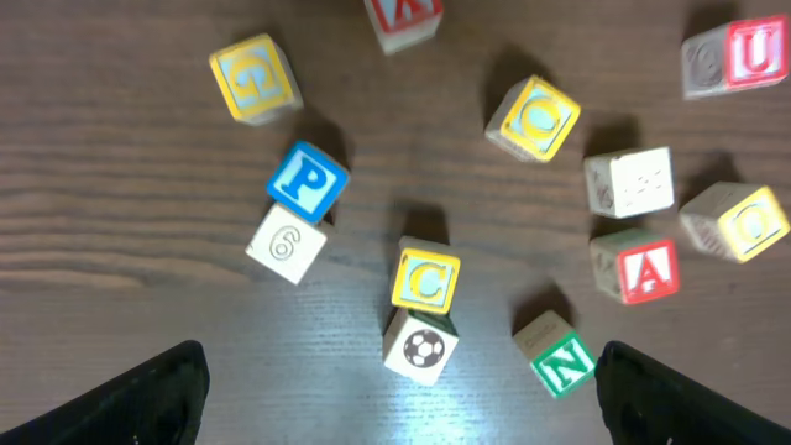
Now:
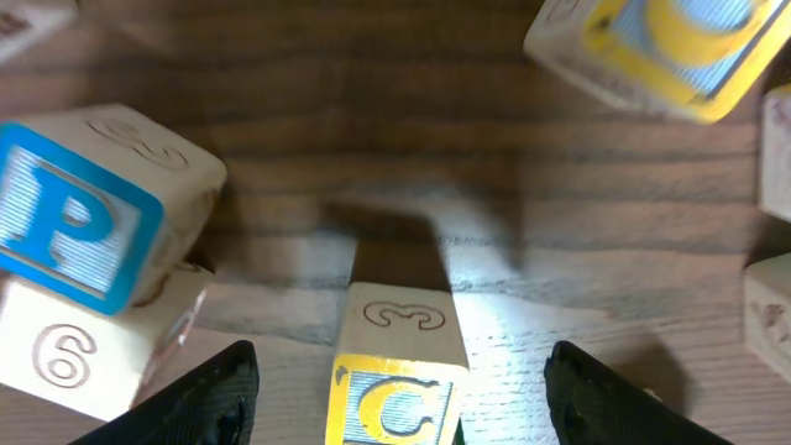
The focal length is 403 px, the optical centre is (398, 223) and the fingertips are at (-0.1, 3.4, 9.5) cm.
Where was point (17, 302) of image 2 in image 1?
[274, 214]
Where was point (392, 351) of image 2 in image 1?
[427, 251]
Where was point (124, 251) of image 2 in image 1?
[325, 194]
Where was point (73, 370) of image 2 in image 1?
[286, 250]
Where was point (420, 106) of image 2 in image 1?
[441, 154]
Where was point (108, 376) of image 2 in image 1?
[301, 254]
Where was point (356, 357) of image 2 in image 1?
[412, 250]
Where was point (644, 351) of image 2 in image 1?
[548, 287]
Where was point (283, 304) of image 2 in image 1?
[365, 249]
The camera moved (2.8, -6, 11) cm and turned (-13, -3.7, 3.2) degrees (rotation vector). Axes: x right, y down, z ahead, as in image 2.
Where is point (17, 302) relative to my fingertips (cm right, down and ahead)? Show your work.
Match in image 1: (274, 214)
Lens distortion: small
Without the rotation = (274, 214) rotated by (13, 3.7, -3.2) degrees = (296, 128)
Parallax in x = 296 - 17 = 279 px
Pixels from centre = 296 - 398 = -102 px
Depth = (focal length · move right - pixels from centre · move ahead) / parallax = (403 · 2.8 - (-102) · 11) / 279 = (1128.4 - (-1122)) / 279 = 2250.4 / 279 = 8.1 cm
Right of the camera = (x - centre x) · depth / focal length = (17 - 398) · 8.1 / 403 = -7.7 cm
Down from the camera = (y - centre y) · depth / focal length = (302 - 223) · 8.1 / 403 = 1.6 cm
From the fingertips = (right, down, depth) - fingertips = (-7.7, 1.6, 8.1) - (-0.1, 3.4, 9.5) = (-7.6, -1.8, -1.4) cm
If I closed now, would that point be between the fingertips? no
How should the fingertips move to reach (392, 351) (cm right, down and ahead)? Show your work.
Match in image 1: (427, 251)
Lens distortion: small
Without the rotation = (427, 251) rotated by (13, 3.7, -3.2) degrees = (453, 156)
Parallax in y = 156 - 351 = -195 px
Pixels from centre = 156 - 223 = -67 px
Depth = (focal length · move down - pixels from centre · move ahead) / parallax = (403 · (-6) - (-67) · 11) / (-195) = (-2418 - (-737)) / (-195) = -1681 / (-195) = 8.6 cm
Right of the camera = (x - centre x) · depth / focal length = (392 - 398) · 8.6 / 403 = -0.1 cm
Down from the camera = (y - centre y) · depth / focal length = (351 - 223) · 8.6 / 403 = 2.7 cm
From the fingertips = (right, down, depth) - fingertips = (-0.1, 2.7, 8.6) - (-0.1, 3.4, 9.5) = (0.0, -0.7, -0.9) cm
If I closed now, would that point be between the fingertips? yes
